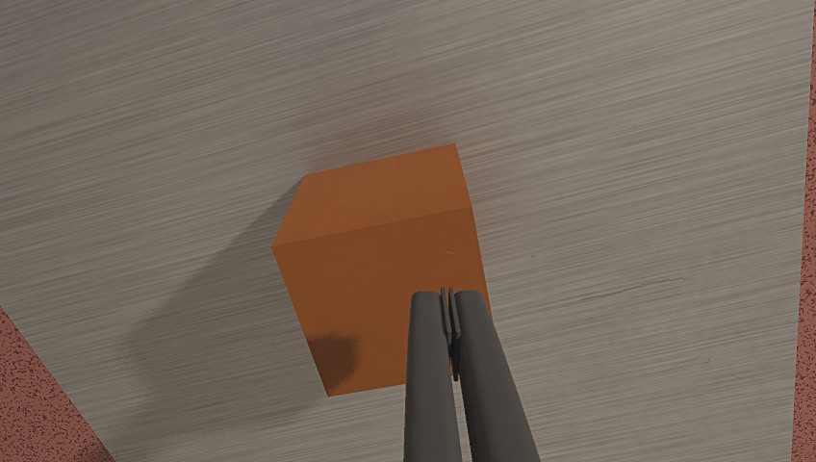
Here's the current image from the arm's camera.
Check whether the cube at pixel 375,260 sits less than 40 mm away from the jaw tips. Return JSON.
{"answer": true}

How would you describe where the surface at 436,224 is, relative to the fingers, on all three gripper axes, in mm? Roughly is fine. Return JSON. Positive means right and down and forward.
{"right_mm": -1, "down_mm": -13, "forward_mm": 19}

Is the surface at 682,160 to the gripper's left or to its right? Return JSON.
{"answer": "right"}

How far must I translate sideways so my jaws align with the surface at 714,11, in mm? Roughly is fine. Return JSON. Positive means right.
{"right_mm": 83}

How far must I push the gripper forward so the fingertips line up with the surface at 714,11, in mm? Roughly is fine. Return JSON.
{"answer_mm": 69}

